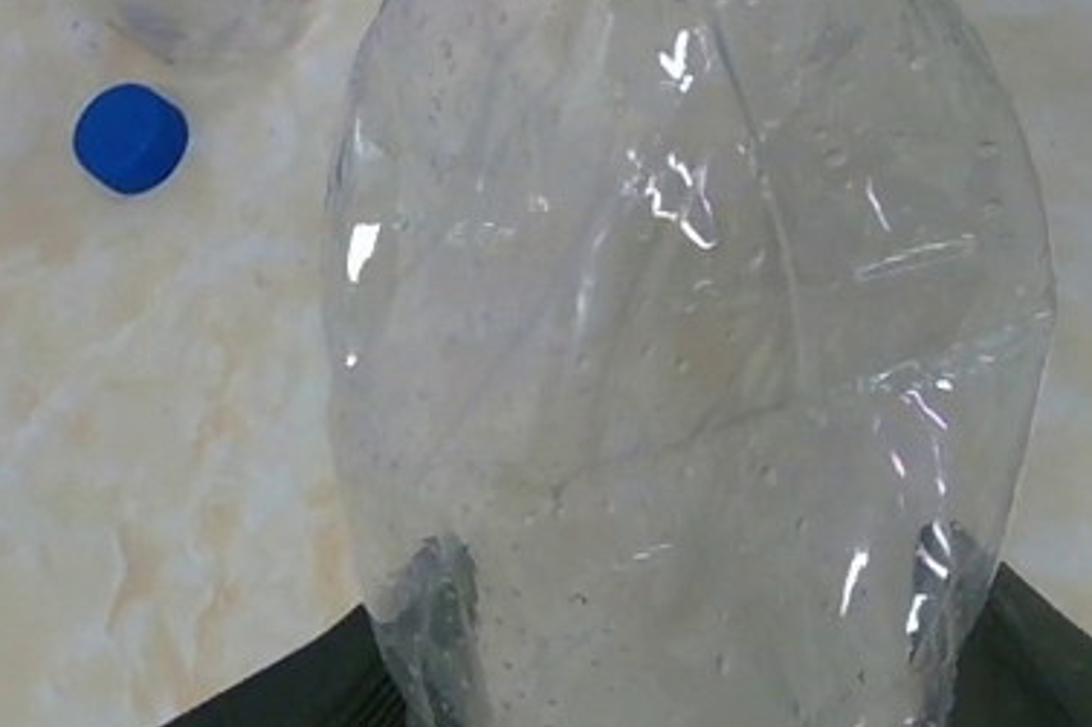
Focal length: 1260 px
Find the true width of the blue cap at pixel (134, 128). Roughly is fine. about 3 centimeters
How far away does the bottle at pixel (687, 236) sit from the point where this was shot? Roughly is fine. about 8 centimeters
